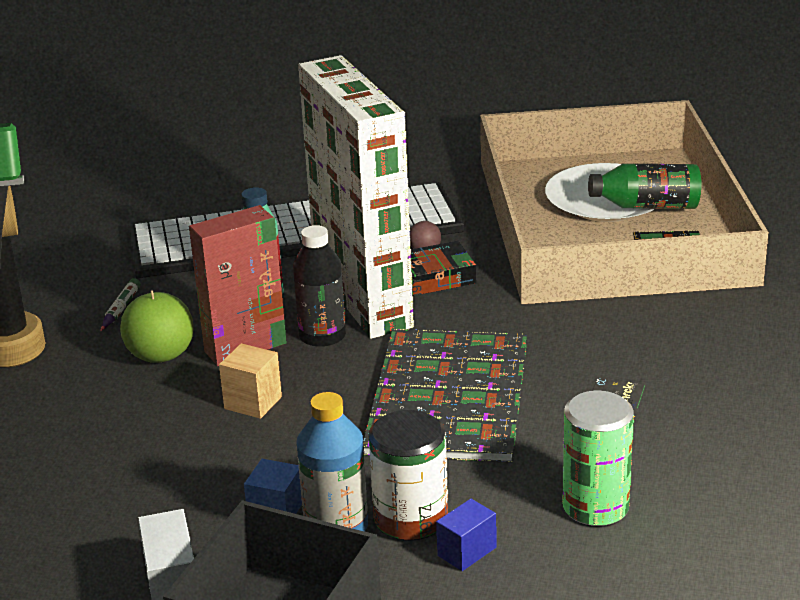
Query: Range to the cube at 274,486? I need it in meters. Tell me briefly.
Result: 1.51 m.
Query: Let me know the depth of the box at 359,189. I need it in meters. Tell me briefly.
Result: About 1.73 m.
Query: Is pixel 317,182 more in the foreground than pixel 536,171?
Result: Yes.
Query: From where the camera stands, is the bottle at 319,290 or pixel 361,457 closer? Tell me briefly.
Result: It looks like pixel 361,457 is nearer.
Query: In terms of distance from the camera, does pixel 622,277 exceed pixel 461,143?
Result: No.
Query: From where this photo was taken, how far away is the book at 456,388? I need it in meters. Tell me briefly.
Result: Close to 1.70 m.
Query: The cube at 274,486 from pixel 317,182, distance? I need it in meters. Tell me briefly.
Result: I'd say 0.48 m.
Query: Estimate how far from the lens pixel 465,278 is. I need it in meters. Tell me briefly.
Result: 1.91 m or so.
